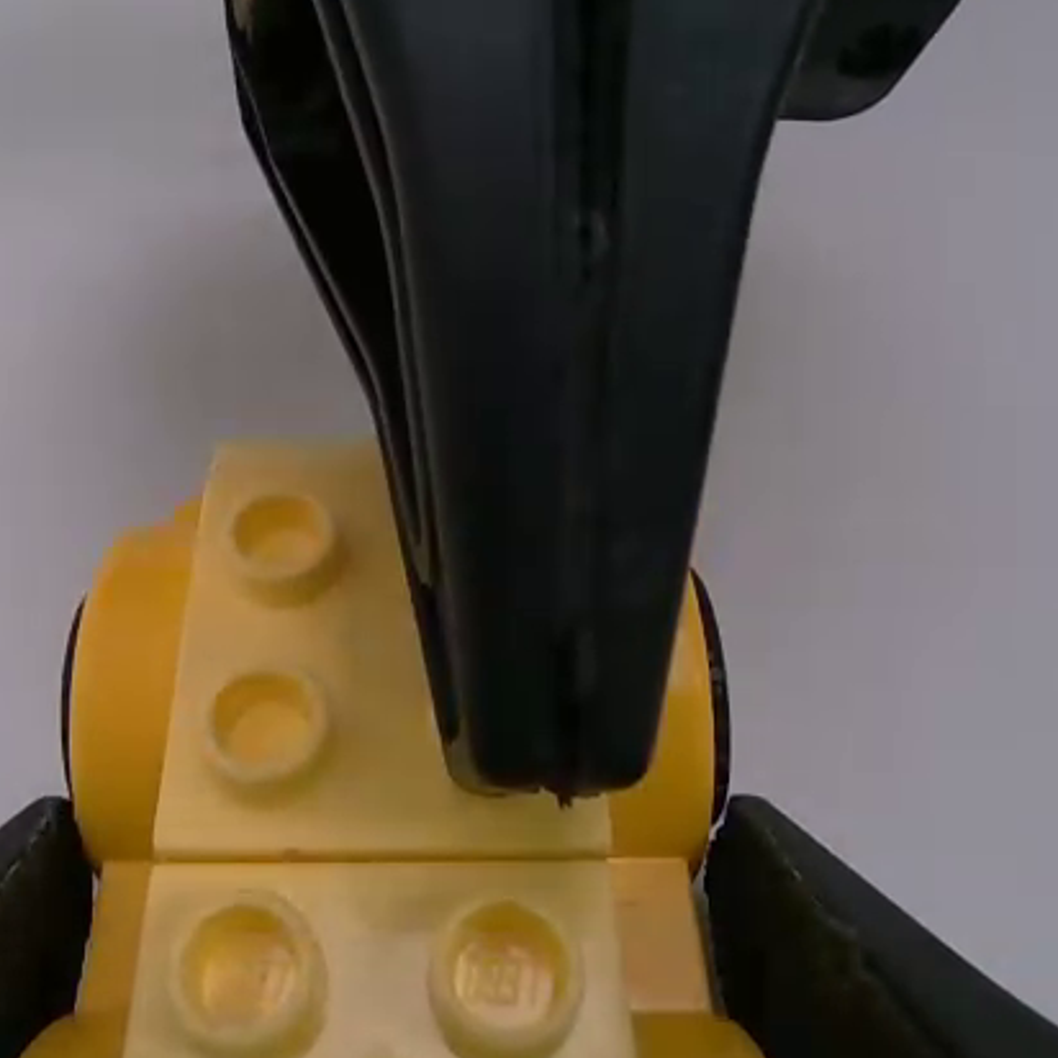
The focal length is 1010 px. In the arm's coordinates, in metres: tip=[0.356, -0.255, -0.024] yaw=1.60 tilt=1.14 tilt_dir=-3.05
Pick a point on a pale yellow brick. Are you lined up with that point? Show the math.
Pale yellow brick: pixel (322, 745)
Going straight down, the gripper lands at: (386, 859)
Offset right in the image ~ -0.001 m
Offset up in the image ~ -0.002 m
Image right, in the arm's axes = (cos(yaw), sin(yaw)) = (cos(1.60), sin(1.60)) = (-0.029, 1.000)
Image up, in the arm's axes = (-sin(yaw), cos(yaw)) = (-1.000, -0.029)
Move = offset right * image right + offset up * image up = -0.001 * (-0.029, 1.000) + (-0.002) * (-1.000, -0.029) = (0.002, -0.001) m
Target = tip + move = (0.356, -0.255) + (0.002, -0.001) = (0.358, -0.256) m
Distance to move = sqrt(0.002**2 + (-0.001)**2) = 0.002 m
Lined up (within 0.02 m)? 0.002 < 0.02, so yes
